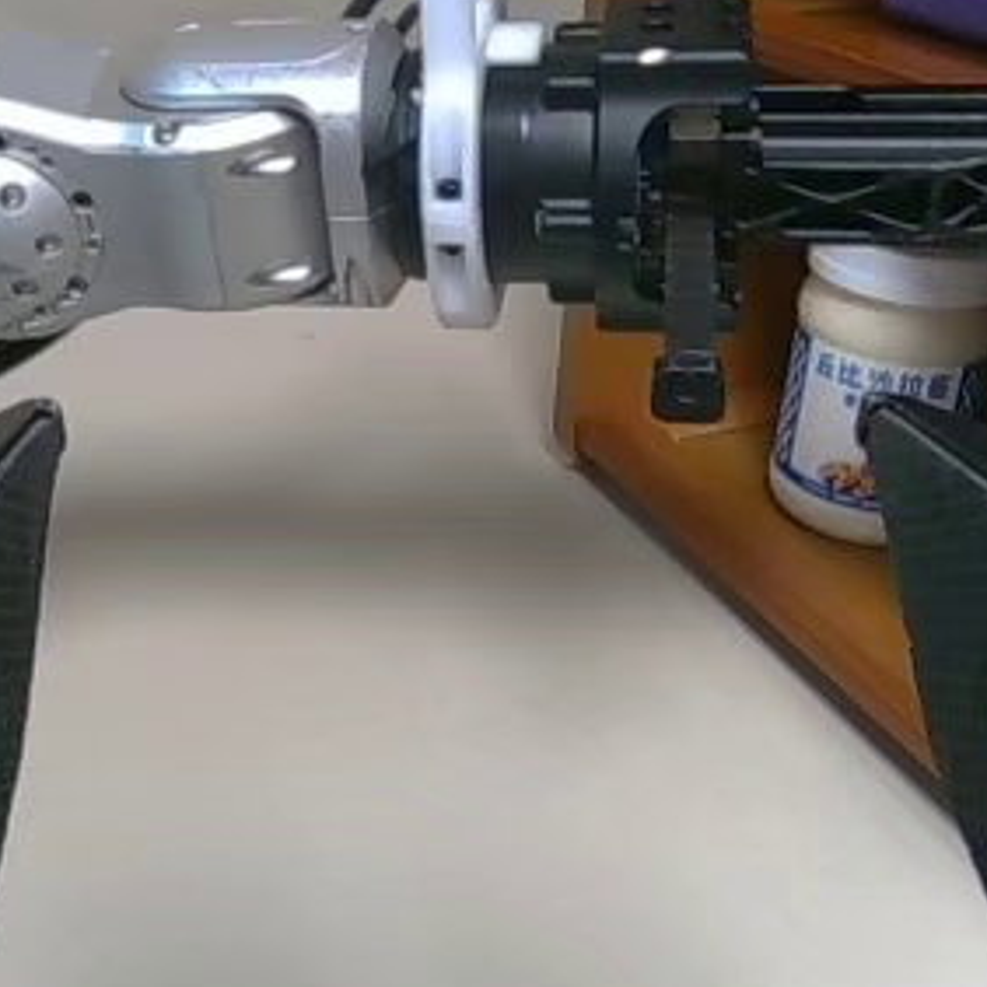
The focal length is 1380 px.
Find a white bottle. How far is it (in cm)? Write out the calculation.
Pixel: (897, 323)
Edge pixels: (790, 370), (976, 404)
Size in pixels = √((976 - 790)² + (404 - 370)²) = 189 px
True size ≈ 4.8 cm
Depth = focal length × true size / size in pixels = 1380 × 4.8 / 189 = 35.0 cm
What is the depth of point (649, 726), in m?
0.35
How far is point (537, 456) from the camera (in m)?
0.47
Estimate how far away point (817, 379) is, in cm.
37.1
